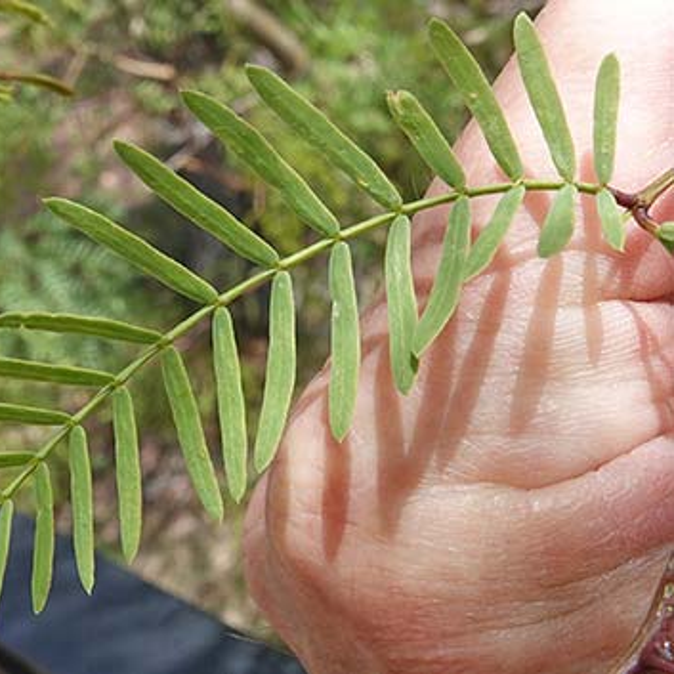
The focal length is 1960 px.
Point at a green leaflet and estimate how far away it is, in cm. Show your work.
Pixel: (277, 373)
Edge pixels: (260, 472), (287, 273)
Size in the image = sqrt((287 - 260)^2 + (472 - 273)^2) = 201 px
Actual size: about 2.1 cm
Depth = focal length * actual size / size in the image = 1960 * 2.1 / 201 = 20.5 cm
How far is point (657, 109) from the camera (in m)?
0.204
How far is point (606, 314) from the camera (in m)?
0.198
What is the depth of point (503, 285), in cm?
20.0
